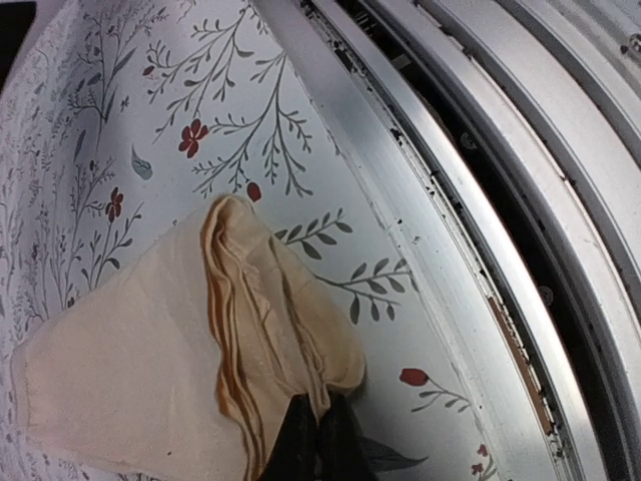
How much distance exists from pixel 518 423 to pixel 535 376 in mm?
18

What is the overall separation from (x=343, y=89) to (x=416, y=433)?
13.0 centimetres

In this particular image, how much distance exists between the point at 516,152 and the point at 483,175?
23mm

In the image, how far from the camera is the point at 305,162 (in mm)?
123

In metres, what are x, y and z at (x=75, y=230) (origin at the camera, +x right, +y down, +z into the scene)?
(-0.154, -0.003, 0.181)

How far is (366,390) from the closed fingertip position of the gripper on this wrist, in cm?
1.7

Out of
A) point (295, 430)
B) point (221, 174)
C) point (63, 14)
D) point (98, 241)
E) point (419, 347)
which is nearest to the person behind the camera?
point (295, 430)

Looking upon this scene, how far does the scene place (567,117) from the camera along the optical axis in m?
0.088

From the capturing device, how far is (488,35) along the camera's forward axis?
0.103 metres

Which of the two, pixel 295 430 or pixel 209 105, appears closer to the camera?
pixel 295 430

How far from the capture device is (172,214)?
0.475ft

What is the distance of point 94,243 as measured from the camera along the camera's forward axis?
0.169 meters

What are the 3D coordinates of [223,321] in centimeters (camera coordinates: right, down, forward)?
(-3.1, 2.8, 10.8)

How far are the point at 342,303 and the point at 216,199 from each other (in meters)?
0.062

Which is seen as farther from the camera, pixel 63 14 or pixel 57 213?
pixel 63 14

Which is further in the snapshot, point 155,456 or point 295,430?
point 155,456

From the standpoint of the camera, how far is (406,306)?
101 mm

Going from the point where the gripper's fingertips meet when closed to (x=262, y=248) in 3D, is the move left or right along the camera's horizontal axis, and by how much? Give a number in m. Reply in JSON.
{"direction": "left", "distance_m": 0.019}

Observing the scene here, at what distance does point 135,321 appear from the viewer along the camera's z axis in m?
0.125

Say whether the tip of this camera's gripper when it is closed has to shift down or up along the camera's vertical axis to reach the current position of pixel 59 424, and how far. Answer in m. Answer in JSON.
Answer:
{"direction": "down", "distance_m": 0.057}

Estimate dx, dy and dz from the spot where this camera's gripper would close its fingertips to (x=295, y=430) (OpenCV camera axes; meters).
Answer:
(-0.005, -0.006, -0.022)

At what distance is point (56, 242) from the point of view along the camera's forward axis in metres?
0.191

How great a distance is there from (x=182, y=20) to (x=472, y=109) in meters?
0.183

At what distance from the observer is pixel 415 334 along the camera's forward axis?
9.8 centimetres

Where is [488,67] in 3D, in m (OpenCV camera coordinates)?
(0.062, -0.061, 0.104)

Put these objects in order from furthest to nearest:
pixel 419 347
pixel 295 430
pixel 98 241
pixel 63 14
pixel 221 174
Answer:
pixel 63 14 > pixel 98 241 > pixel 221 174 > pixel 419 347 > pixel 295 430

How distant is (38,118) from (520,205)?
16.10 inches
